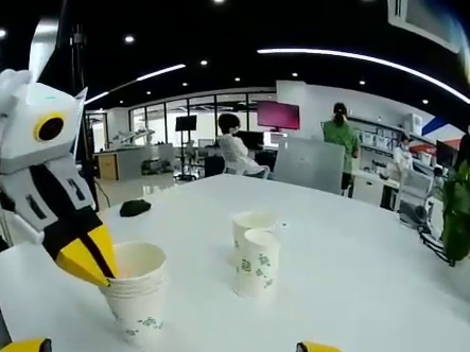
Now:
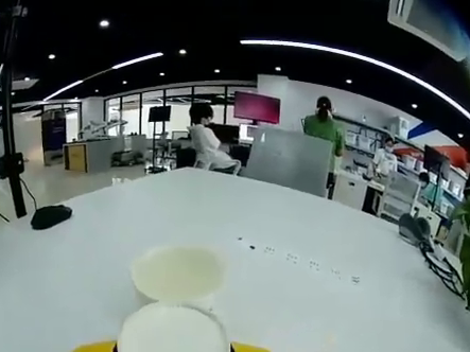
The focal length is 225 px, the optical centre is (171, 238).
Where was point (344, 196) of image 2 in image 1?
[362, 195]
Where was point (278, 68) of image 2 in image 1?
[295, 74]
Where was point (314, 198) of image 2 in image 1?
[334, 196]
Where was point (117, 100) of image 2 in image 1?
[141, 110]
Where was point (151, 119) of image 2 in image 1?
[178, 128]
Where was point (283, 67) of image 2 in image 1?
[300, 72]
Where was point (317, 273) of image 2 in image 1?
[330, 239]
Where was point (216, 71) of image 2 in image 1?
[237, 79]
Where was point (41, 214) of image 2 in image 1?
[127, 206]
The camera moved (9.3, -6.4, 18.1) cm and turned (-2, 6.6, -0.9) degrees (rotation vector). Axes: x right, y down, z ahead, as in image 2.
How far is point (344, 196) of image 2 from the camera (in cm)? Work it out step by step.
Match in image 1: (362, 195)
Lens distortion: too large to triangulate
Depth ≈ 191.1 cm
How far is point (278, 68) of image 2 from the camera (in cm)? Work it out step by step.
Match in image 1: (295, 74)
Lens distortion: too large to triangulate
Depth ≈ 324.6 cm
